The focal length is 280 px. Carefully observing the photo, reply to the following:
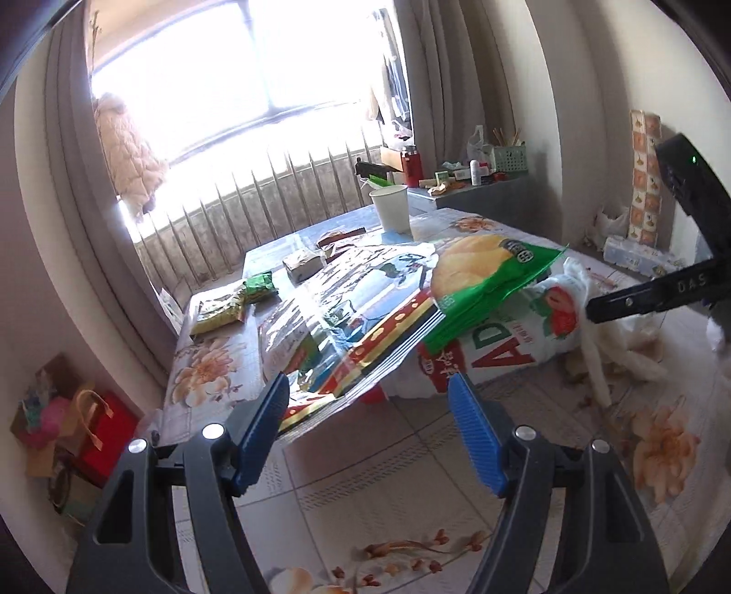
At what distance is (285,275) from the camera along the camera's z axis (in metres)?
0.49

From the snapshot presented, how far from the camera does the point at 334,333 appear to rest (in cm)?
19.6

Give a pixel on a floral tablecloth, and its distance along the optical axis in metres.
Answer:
(402, 462), 0.174 metres

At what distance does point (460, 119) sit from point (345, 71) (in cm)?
129.0

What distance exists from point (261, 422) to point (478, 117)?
1530mm

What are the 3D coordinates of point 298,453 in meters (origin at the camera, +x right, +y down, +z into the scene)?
(-0.053, 0.115, 0.197)

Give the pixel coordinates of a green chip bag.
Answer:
(484,279)

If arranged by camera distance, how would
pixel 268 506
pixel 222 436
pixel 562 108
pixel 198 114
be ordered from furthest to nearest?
pixel 198 114 > pixel 562 108 > pixel 268 506 > pixel 222 436

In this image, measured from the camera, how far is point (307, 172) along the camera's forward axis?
1.96m

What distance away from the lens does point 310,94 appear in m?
1.70

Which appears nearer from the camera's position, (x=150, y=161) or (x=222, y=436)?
(x=222, y=436)

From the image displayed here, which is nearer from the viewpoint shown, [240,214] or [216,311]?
[216,311]

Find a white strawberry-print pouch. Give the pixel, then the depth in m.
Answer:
(516, 338), 0.173 m

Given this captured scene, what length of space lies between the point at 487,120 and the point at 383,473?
1.60 m

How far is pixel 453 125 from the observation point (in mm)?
1114

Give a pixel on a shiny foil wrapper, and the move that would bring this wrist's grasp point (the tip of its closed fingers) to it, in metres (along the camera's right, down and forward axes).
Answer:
[347, 311], offset (-0.012, -0.032, 0.075)

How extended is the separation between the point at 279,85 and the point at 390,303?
2.31m

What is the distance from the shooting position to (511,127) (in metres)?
1.09

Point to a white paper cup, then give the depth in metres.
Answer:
(391,208), 0.498 metres

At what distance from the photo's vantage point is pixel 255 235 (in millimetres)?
2059

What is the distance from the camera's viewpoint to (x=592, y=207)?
3.679 ft

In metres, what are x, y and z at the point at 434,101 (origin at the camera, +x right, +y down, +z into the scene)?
(0.324, -0.966, 1.030)
